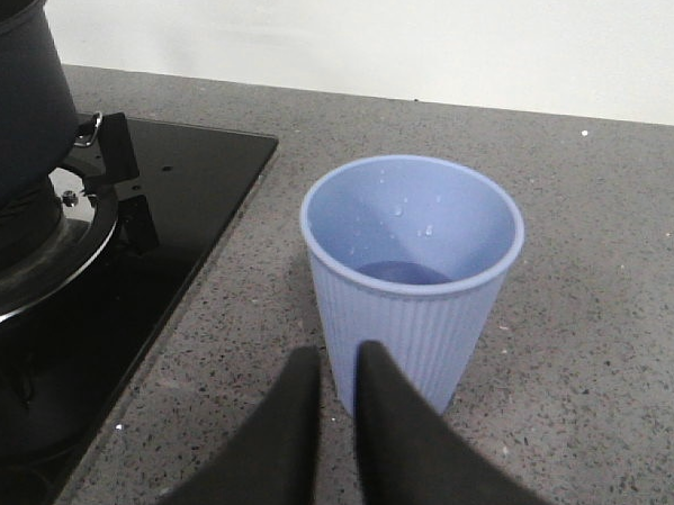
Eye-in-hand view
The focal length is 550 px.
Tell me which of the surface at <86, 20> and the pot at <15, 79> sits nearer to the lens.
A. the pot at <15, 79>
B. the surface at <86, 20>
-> A. the pot at <15, 79>
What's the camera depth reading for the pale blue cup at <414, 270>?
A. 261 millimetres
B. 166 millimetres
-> A. 261 millimetres
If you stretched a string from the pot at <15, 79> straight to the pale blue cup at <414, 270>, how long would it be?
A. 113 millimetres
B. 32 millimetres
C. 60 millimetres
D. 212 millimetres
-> D. 212 millimetres
